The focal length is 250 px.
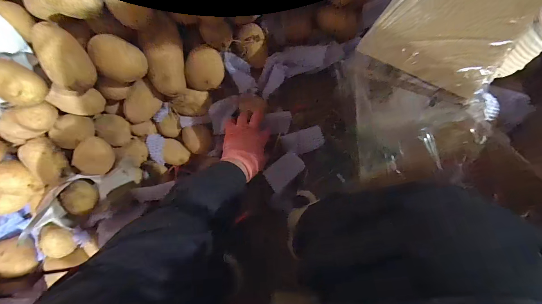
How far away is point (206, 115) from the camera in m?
0.557

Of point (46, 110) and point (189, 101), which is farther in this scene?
point (189, 101)

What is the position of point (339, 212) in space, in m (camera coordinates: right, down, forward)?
(0.126, 0.111, 0.461)

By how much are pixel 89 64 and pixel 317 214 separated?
48.5 cm

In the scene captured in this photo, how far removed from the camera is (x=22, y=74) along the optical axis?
0.388 m

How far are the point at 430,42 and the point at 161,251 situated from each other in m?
0.361

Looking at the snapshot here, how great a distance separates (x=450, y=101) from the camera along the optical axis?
0.261 metres

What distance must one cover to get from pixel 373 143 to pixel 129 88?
46.8 centimetres

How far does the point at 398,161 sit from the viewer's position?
31.3cm

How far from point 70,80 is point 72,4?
114mm

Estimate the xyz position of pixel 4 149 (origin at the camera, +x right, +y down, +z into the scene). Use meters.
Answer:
(-0.495, -0.005, 0.467)

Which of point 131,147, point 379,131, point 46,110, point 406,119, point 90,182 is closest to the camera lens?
point 406,119

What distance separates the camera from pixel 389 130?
1.021ft

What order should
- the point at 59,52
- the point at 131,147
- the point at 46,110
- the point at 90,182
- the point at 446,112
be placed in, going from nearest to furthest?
the point at 446,112 → the point at 59,52 → the point at 46,110 → the point at 90,182 → the point at 131,147

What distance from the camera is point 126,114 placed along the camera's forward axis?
1.702ft

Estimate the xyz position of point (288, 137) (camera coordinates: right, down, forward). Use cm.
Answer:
(3.9, -3.3, 56.2)

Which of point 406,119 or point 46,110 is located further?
point 46,110

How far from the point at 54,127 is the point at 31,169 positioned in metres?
0.088

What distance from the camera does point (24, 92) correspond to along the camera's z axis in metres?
0.394

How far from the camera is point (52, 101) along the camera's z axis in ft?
1.448

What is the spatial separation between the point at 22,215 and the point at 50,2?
452mm

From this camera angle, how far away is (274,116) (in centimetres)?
55.8

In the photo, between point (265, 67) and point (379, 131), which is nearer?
point (379, 131)
